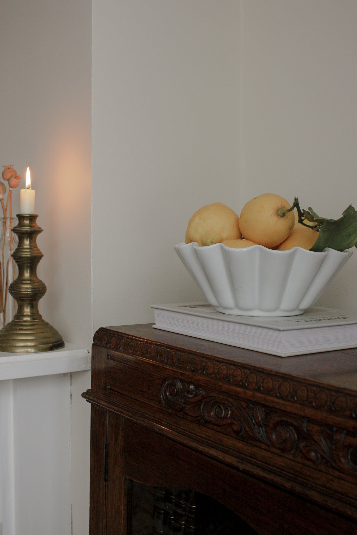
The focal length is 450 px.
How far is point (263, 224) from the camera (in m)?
0.618
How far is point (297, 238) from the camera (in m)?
0.632
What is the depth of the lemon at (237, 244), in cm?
61.9
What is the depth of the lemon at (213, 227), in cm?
66.3
